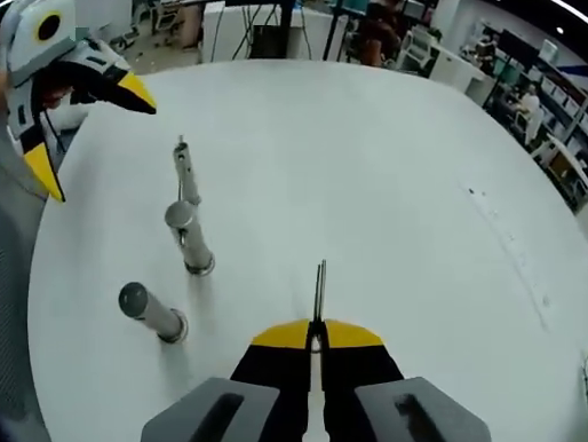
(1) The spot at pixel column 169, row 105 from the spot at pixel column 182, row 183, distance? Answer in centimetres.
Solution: 21.8 centimetres
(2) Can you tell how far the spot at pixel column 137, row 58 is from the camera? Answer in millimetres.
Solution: 2265 millimetres
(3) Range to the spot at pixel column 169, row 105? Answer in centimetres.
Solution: 31.7 centimetres
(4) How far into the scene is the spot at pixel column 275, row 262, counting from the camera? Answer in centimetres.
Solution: 19.5 centimetres
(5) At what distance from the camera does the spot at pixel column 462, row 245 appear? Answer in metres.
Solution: 0.232 metres
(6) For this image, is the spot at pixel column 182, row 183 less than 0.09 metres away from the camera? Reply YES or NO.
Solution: NO
